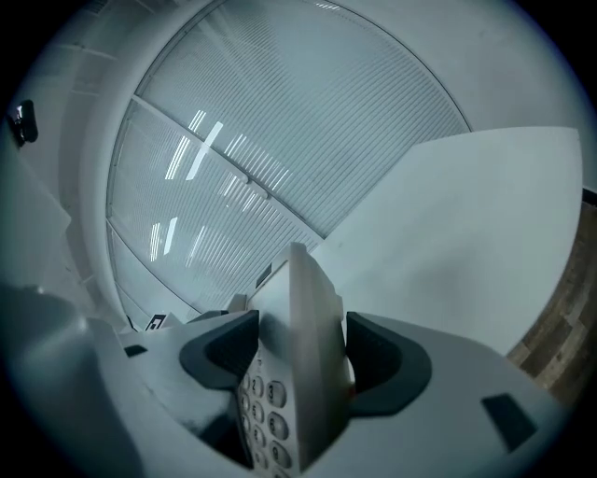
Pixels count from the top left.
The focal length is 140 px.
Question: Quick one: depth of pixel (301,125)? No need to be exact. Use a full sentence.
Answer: The camera is separated from pixel (301,125) by 49 cm.

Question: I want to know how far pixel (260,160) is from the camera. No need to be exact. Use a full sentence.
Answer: The range from the camera to pixel (260,160) is 55 cm.

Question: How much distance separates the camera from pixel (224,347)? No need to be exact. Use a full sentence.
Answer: Pixel (224,347) is at a depth of 6 cm.

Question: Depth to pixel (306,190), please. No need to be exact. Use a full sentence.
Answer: In this image, the depth of pixel (306,190) is roughly 59 cm.

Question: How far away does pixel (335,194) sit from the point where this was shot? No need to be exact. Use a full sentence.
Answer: From the viewpoint of this photo, pixel (335,194) is 59 cm away.

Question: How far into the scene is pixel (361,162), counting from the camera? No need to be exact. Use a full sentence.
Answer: Seen from the camera, pixel (361,162) lies at a depth of 53 cm.

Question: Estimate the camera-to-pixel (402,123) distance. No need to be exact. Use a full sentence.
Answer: The range from the camera to pixel (402,123) is 44 cm.

